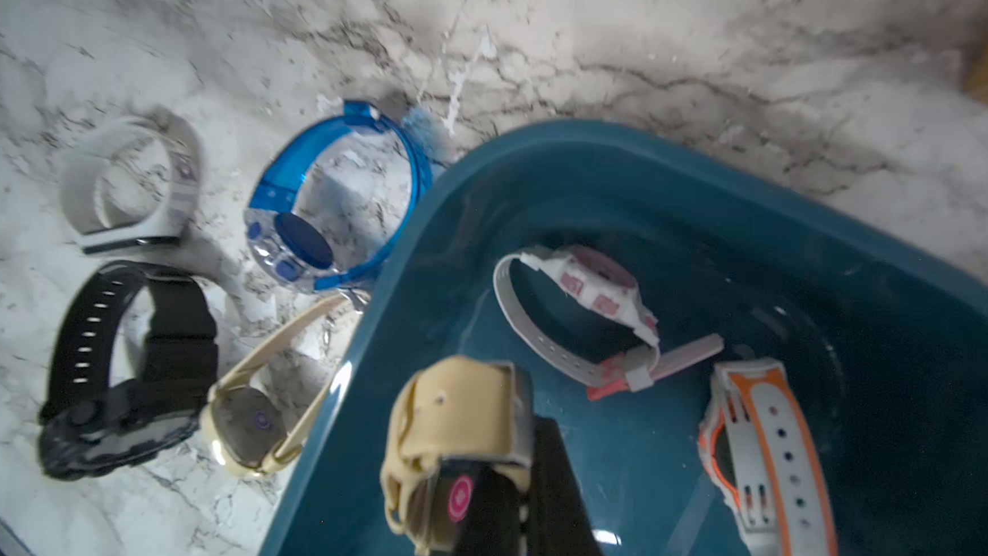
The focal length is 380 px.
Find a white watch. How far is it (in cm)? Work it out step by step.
Position in the image: (587, 274)
Endpoints: (502, 258), (666, 376)
Size in the image = sqrt((666 - 502)^2 + (376 - 258)^2) = 202 px
Actual size ≈ 7.3 cm
Distance from the camera = focal length * actual size / size in the image = 380 * 7.3 / 202 = 13.7 cm
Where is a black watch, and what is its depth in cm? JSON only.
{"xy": [107, 427], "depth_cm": 14.3}
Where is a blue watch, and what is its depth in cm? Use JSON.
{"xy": [289, 246], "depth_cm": 15.1}
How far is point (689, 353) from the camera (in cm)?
13.7
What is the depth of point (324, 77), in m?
0.187
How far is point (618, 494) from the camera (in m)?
0.151
